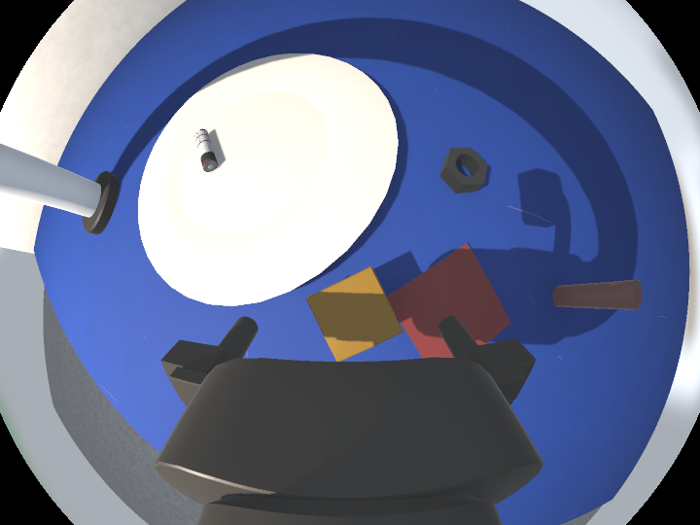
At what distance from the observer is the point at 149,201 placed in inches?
6.89

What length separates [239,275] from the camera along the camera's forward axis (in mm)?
159

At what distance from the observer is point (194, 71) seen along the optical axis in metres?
0.21

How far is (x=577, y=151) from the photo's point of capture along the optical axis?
0.538 feet

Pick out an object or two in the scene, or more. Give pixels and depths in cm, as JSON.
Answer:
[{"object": "nut", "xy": [470, 163], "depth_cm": 16.1}, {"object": "tile", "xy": [449, 297], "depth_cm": 15.6}, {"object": "cube", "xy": [354, 314], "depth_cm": 12.3}, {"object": "battery", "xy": [205, 151], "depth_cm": 16.9}, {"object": "plate", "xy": [267, 178], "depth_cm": 17.5}, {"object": "cylinder", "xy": [600, 295], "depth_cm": 9.6}]

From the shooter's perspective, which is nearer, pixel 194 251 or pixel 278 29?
pixel 194 251

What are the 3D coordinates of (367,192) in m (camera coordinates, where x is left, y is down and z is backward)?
(-0.012, -0.049, -0.158)

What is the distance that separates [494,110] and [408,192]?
0.14m

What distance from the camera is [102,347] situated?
0.576 ft

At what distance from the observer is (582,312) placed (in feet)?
0.48

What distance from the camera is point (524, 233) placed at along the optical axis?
0.16 m

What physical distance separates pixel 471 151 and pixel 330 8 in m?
0.34

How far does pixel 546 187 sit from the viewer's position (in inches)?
6.40

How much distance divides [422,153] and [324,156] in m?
0.08

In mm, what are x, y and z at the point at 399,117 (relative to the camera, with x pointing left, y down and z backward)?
(-43, -128, -178)

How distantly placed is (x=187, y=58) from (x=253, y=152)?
31.6 centimetres

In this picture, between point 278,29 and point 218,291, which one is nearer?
point 218,291

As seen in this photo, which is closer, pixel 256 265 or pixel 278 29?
pixel 256 265
